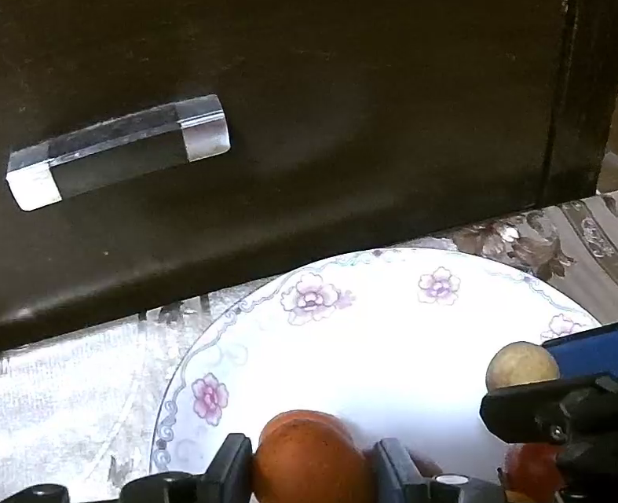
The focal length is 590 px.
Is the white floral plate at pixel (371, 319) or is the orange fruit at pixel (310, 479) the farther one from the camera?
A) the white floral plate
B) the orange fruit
A)

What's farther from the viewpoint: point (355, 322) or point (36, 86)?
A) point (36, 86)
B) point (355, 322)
B)

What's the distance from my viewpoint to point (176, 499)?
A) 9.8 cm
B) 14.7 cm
A)

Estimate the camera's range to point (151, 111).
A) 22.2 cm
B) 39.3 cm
A)

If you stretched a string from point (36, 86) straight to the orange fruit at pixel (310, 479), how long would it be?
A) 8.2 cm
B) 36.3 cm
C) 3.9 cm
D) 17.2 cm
D)

